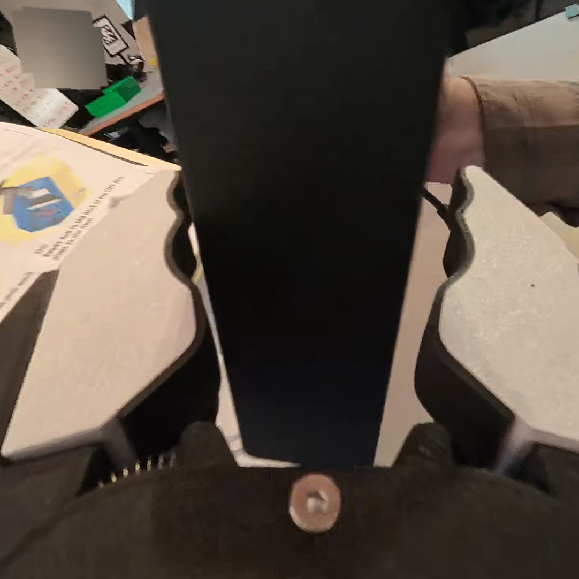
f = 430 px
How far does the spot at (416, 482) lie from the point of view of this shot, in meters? approximately 0.055 m
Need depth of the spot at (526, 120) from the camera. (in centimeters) approximately 24.6 cm
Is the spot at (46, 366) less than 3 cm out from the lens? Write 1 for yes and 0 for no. 0
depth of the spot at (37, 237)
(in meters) approximately 0.364 m
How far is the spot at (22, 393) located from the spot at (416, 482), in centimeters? approximately 5.7 cm
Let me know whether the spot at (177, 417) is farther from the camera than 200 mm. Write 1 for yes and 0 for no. 0
